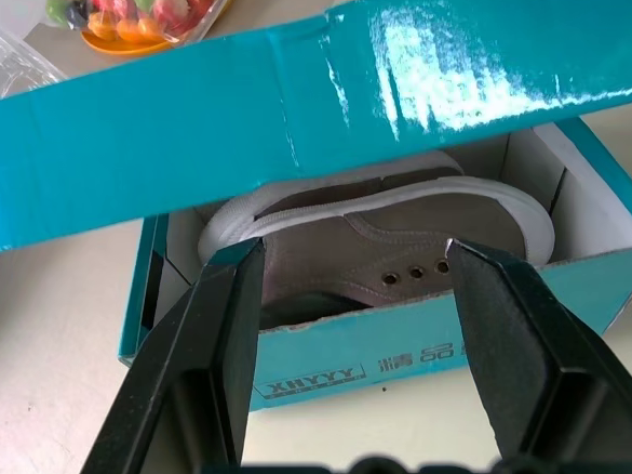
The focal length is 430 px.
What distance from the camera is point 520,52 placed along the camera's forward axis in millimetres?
103

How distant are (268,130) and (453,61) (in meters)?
0.051

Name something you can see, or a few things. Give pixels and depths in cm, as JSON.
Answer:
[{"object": "box wall", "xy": [407, 350], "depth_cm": 19.1}, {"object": "grey shoes", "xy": [407, 237], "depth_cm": 19.4}]

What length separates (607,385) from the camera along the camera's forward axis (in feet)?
0.198

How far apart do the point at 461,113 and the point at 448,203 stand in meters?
0.090

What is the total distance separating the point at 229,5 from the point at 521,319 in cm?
49.4

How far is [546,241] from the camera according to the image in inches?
7.63

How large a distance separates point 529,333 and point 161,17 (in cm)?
43.1

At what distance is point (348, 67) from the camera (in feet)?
0.356

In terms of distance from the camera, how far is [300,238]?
197 millimetres

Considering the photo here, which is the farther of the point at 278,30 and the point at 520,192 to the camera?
the point at 520,192

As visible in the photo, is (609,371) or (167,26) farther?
(167,26)

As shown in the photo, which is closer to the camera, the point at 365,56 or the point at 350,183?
the point at 365,56

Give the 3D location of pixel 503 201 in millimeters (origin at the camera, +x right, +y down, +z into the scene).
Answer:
(85, -16, 190)

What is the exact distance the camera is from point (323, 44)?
0.108 metres

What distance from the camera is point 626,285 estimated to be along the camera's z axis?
15.8 cm

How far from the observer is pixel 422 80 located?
0.107 m

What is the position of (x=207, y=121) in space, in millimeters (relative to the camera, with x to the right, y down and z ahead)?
(-29, -31, 113)
